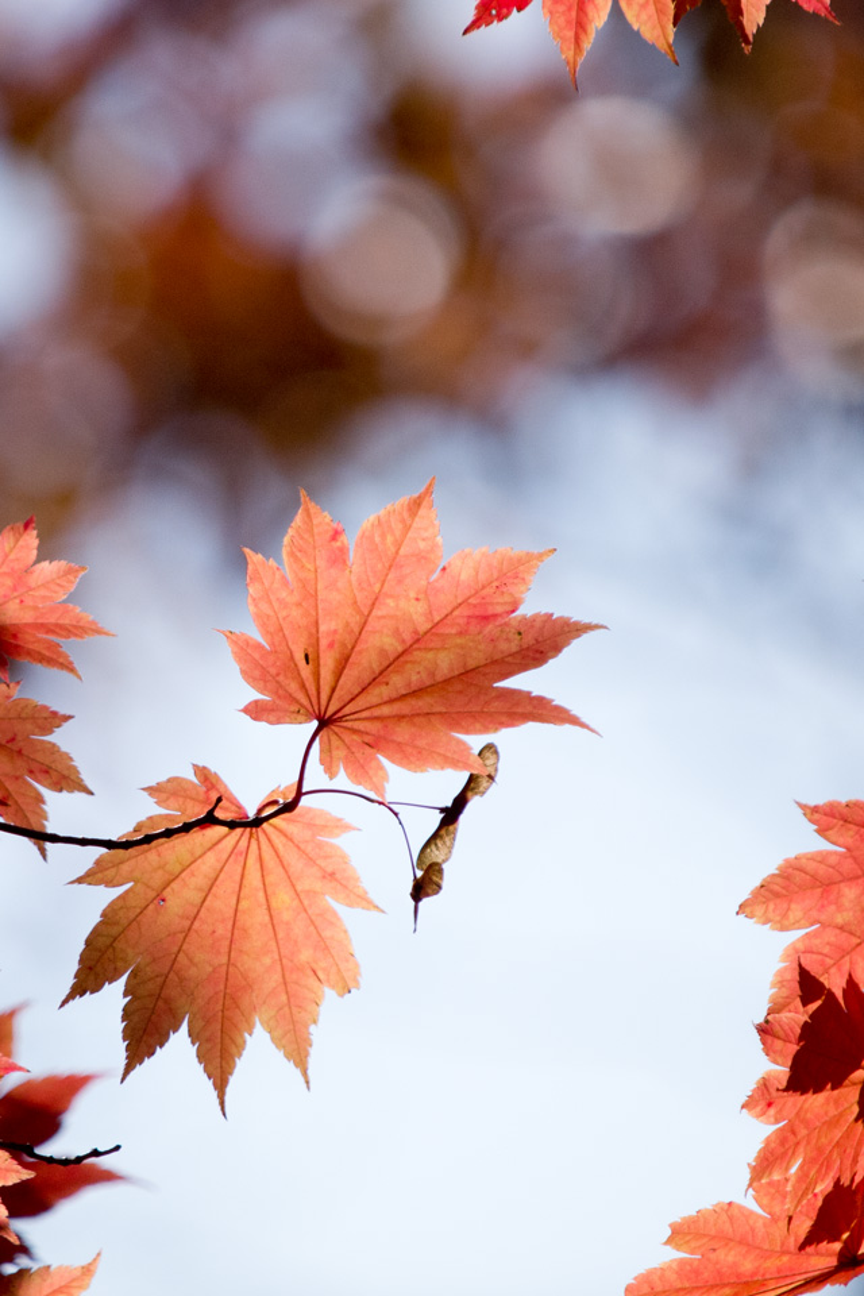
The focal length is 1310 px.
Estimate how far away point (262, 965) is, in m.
0.29
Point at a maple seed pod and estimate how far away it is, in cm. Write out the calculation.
Position in the image: (448, 830)
Endpoints: (415, 930), (494, 744)
Size in the image = √((494 − 415)² + (930 − 744)²) = 202 px
Physical size ≈ 4.1 cm
Depth = focal length × physical size ÷ size in the image = 1310 × 4.1 ÷ 202 = 26.6 cm
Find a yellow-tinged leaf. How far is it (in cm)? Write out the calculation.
Position in the image: (224, 928)
Endpoints: (124, 1076), (311, 809)
Size in the image = √((311 − 124)² + (1076 − 809)²) = 326 px
Physical size ≈ 7.1 cm
Depth = focal length × physical size ÷ size in the image = 1310 × 7.1 ÷ 326 = 28.5 cm
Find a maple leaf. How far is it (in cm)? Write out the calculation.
Position in the image: (396, 641)
Endpoints: (223, 631), (598, 628)
Size in the image = √((598 − 223)² + (631 − 628)²) = 375 px
Physical size ≈ 7.7 cm
Depth = focal length × physical size ÷ size in the image = 1310 × 7.7 ÷ 375 = 26.9 cm
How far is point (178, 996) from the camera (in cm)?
28.2
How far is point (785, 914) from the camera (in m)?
0.27
